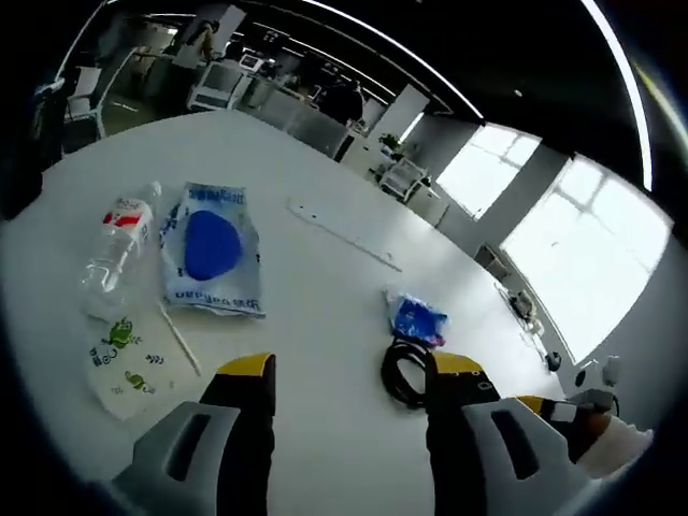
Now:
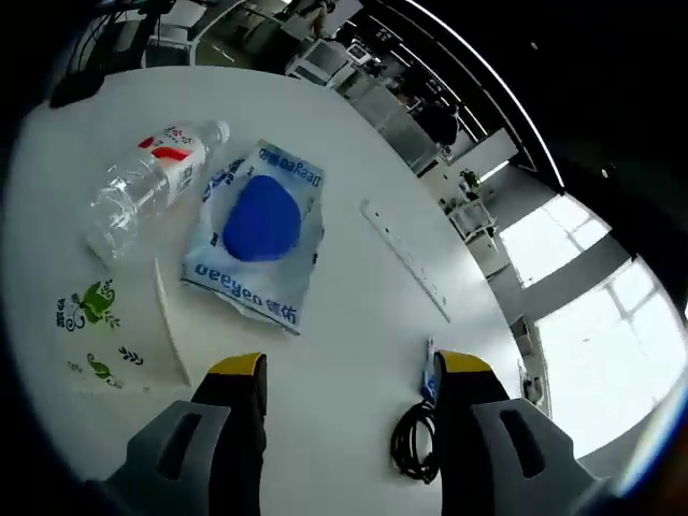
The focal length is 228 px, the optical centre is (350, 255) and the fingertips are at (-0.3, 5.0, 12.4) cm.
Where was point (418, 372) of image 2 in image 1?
[384, 319]
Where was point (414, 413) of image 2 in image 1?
[395, 352]
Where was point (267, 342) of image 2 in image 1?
[245, 330]
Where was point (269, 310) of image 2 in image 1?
[236, 306]
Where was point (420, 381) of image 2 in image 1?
[389, 325]
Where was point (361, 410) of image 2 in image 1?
[344, 359]
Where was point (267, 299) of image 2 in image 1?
[233, 299]
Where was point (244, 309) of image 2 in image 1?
[218, 310]
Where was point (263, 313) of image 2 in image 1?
[233, 309]
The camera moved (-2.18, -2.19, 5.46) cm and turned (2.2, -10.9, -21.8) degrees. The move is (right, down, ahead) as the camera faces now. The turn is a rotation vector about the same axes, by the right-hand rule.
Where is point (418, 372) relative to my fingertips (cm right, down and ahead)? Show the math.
In image 1: (384, 319)
Lens distortion: too large to triangulate
Depth by eye ≈ 27.4 cm
Right of the camera ≈ 9.4 cm
Down from the camera ≈ 16.2 cm
Offset = (right, down, depth) - fingertips = (9.4, 16.2, 27.4) - (-0.3, 5.0, 12.4) = (9.7, 11.2, 15.0) cm
Would the fingertips close on that exact spot? no
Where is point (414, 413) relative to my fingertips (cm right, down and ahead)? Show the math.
In image 1: (395, 352)
Lens distortion: too large to triangulate
Depth by eye ≈ 21.3 cm
Right of the camera ≈ 7.5 cm
Down from the camera ≈ 18.6 cm
Offset = (right, down, depth) - fingertips = (7.5, 18.6, 21.3) - (-0.3, 5.0, 12.4) = (7.8, 13.6, 8.9) cm
Would the fingertips close on that exact spot? no
